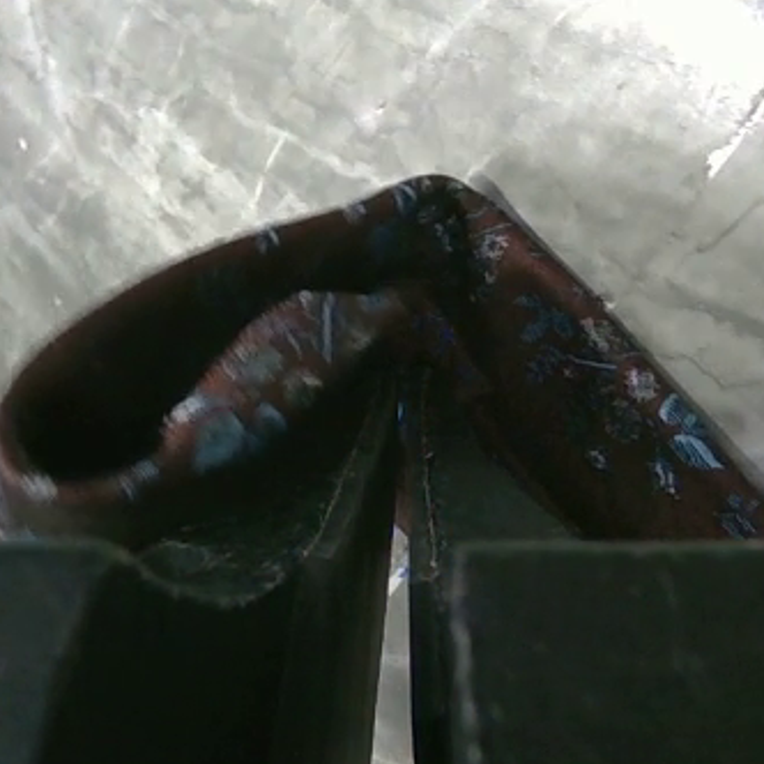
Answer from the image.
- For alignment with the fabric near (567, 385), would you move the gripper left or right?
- Looks like right.
